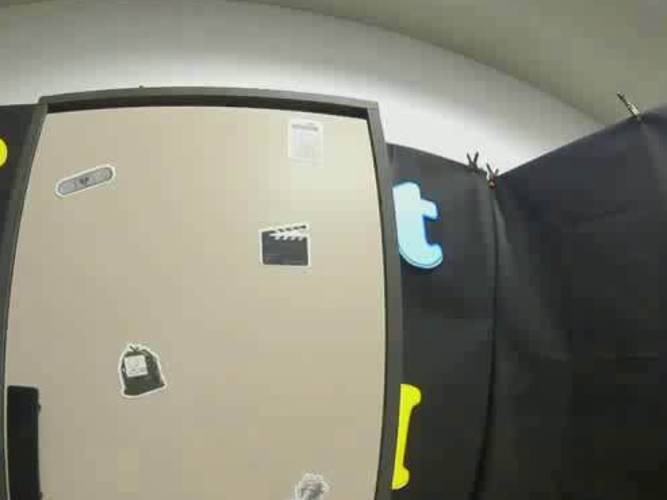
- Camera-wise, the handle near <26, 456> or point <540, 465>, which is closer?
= handle near <26, 456>
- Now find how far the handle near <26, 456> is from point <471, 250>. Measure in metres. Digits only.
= 1.156
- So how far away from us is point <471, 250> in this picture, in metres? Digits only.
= 1.193
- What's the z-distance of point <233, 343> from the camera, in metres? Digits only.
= 0.336
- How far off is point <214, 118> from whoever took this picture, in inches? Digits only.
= 16.2
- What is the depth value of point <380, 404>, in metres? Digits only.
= 0.345
